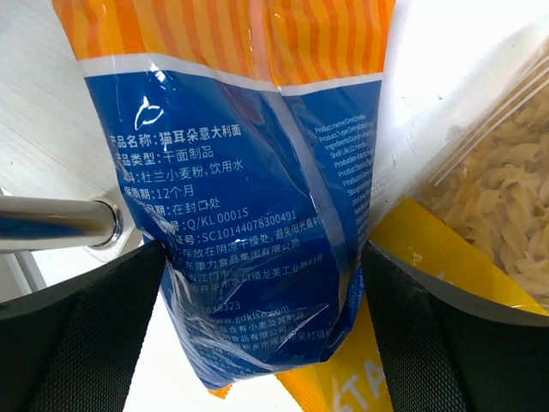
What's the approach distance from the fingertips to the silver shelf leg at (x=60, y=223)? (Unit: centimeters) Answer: 1.2 cm
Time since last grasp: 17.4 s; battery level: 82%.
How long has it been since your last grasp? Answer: It has been 17.4 seconds since my last grasp.
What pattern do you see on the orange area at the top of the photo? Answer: Stripes
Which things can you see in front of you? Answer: Two pasta bags, a metal bar, black gripper fingers
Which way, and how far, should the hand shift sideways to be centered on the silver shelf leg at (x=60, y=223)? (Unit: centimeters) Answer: left 9.5 cm
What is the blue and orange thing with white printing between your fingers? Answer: A bag of pasta
